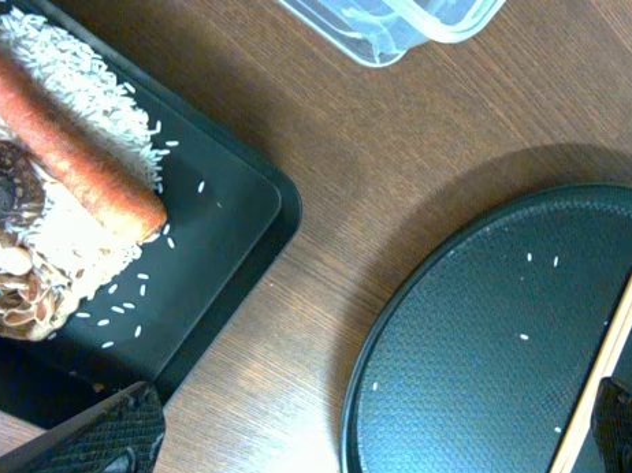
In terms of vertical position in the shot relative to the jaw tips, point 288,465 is further down.
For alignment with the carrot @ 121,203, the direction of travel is left.
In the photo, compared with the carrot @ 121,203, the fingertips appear lower.
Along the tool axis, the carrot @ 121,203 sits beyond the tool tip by 14.3 cm.
